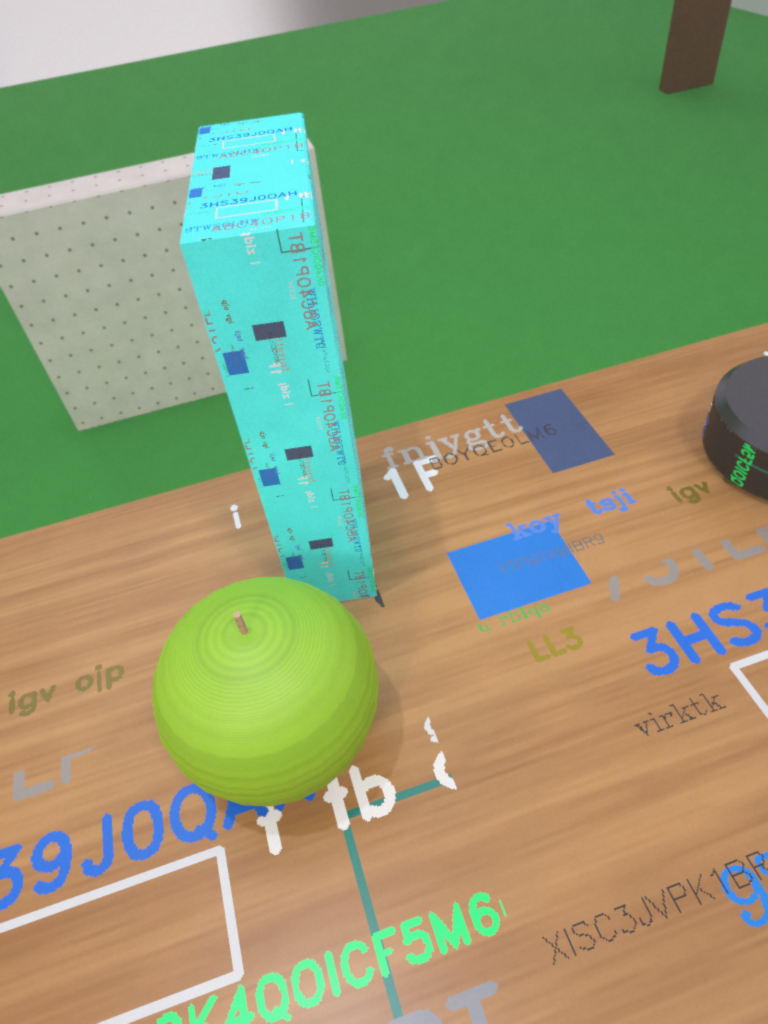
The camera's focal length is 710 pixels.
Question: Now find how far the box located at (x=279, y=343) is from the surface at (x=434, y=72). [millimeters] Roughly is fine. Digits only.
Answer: 3576

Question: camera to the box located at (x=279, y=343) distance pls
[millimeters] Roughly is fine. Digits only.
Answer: 228

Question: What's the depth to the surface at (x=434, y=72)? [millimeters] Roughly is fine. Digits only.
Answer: 3227

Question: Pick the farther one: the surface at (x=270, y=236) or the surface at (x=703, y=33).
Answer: surface at (x=703, y=33)

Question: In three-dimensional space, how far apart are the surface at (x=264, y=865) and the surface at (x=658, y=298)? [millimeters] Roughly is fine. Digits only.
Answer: 1915

